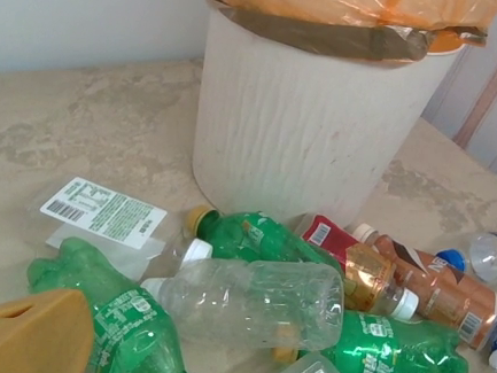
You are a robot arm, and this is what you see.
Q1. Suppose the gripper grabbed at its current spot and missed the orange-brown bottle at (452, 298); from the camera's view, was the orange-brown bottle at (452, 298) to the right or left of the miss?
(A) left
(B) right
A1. B

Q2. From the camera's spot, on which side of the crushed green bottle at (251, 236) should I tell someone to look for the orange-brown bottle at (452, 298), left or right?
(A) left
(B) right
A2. B

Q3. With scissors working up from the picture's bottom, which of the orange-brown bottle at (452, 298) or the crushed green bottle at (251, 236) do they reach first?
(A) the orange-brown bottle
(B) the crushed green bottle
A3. A

